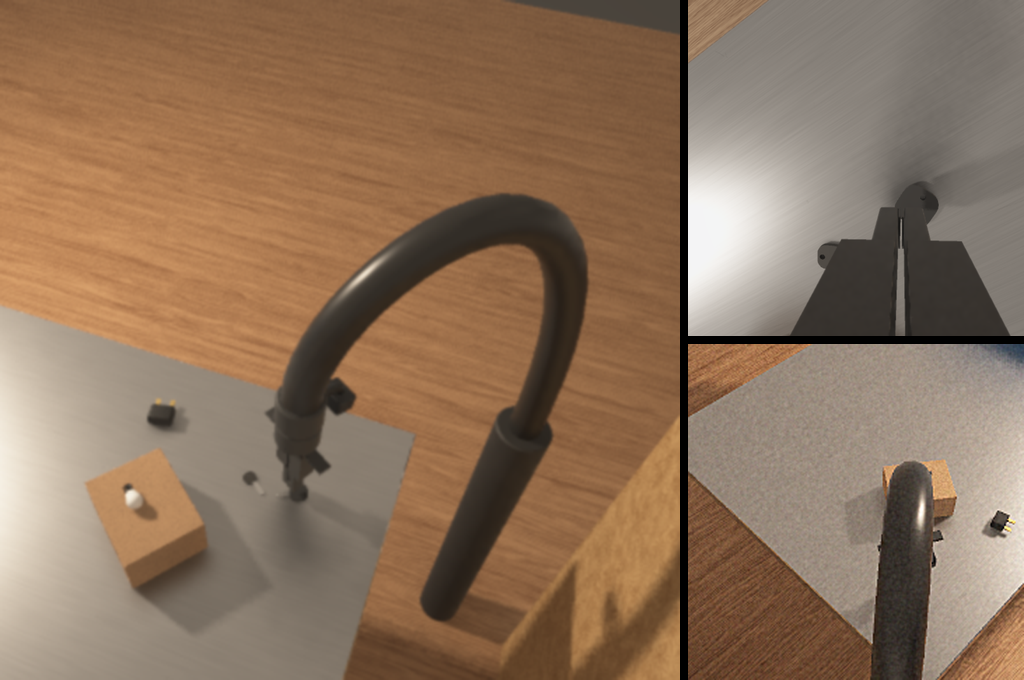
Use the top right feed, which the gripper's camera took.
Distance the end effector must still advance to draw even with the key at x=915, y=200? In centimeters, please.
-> 1.7 cm.
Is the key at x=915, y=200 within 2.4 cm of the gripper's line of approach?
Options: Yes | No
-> Yes
